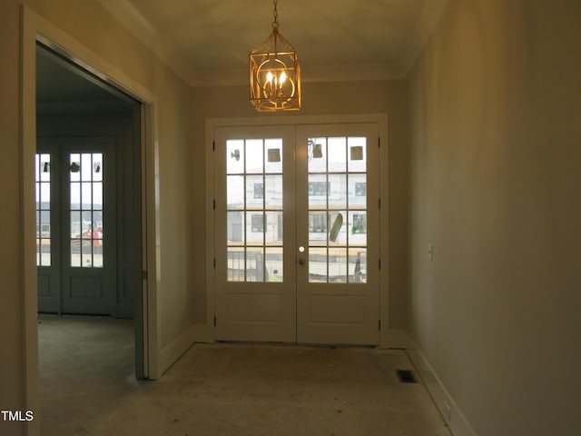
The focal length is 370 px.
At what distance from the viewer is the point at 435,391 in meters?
2.70

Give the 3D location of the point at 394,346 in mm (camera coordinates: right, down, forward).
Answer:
(1062, 1313, 3820)

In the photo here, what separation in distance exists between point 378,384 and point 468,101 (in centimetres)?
224

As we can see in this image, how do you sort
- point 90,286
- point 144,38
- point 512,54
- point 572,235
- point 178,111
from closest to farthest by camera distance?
point 572,235 → point 512,54 → point 144,38 → point 178,111 → point 90,286

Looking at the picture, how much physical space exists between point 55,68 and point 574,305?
14.6ft

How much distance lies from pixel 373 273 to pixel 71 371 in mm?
2958

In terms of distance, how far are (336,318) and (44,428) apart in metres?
2.56

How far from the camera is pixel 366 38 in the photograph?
10.5 ft

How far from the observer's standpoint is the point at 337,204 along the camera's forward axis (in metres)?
3.88

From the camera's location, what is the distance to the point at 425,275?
305 centimetres

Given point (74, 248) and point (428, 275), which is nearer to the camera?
point (428, 275)

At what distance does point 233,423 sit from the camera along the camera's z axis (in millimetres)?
2484

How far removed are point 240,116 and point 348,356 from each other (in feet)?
8.76

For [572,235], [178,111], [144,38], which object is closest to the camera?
[572,235]

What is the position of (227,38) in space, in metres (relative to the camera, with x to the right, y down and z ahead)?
(-0.54, -1.53, 3.20)

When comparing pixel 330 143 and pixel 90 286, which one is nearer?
pixel 330 143

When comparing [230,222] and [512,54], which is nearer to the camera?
[512,54]

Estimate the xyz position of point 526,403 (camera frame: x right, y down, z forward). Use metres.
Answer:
(0.93, 0.73, 1.48)

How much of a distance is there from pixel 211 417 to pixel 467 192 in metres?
2.20

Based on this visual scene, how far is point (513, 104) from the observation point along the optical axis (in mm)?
1568

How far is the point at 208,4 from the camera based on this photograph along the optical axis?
2646mm

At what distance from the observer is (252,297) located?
3.97 meters

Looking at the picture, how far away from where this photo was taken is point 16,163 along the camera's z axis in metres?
1.69
